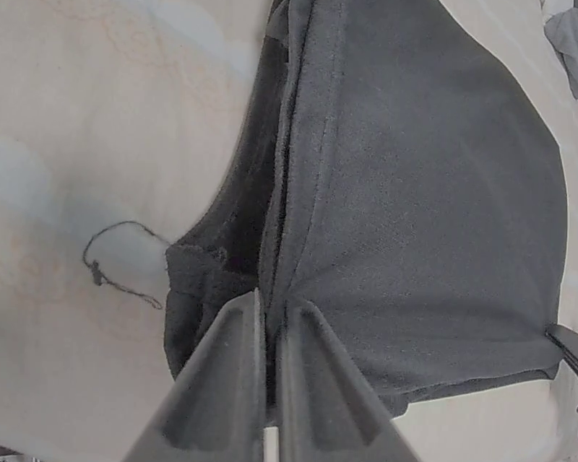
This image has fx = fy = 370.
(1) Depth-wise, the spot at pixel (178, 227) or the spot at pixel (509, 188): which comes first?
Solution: spot at pixel (178, 227)
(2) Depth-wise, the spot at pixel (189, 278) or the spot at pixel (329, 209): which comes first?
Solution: spot at pixel (189, 278)
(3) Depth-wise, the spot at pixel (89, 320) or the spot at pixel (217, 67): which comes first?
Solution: spot at pixel (89, 320)
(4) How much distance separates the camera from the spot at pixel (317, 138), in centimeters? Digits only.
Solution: 11.9
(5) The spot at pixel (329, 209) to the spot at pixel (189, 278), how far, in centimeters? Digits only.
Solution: 5.2
